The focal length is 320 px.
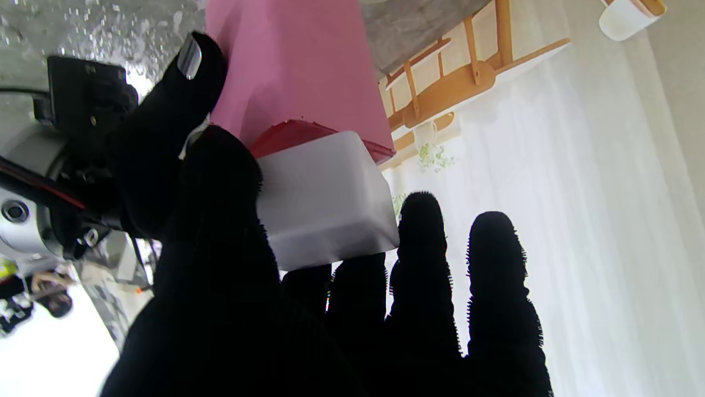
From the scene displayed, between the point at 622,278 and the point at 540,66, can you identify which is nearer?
the point at 622,278

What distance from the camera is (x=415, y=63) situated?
0.570 metres

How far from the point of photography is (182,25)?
32.4 cm

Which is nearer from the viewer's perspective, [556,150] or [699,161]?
[699,161]

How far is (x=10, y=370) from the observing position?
1961 millimetres

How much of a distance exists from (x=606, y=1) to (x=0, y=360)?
10.313 ft

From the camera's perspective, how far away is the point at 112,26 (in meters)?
0.297

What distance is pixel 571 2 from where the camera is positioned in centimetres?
37.8

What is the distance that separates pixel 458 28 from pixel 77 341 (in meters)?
2.977

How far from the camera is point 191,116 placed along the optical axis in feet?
0.460

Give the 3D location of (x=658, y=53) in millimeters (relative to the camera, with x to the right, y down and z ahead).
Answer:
(304, -143, 313)

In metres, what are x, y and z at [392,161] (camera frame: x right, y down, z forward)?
(0.076, -0.070, 0.607)

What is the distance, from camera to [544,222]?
0.392 m

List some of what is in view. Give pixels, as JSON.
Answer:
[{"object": "white handle", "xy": [324, 197]}]

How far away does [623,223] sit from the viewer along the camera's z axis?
0.331 m

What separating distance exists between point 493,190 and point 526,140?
7.6cm

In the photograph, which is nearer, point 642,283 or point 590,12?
point 642,283

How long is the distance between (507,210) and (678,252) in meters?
0.169
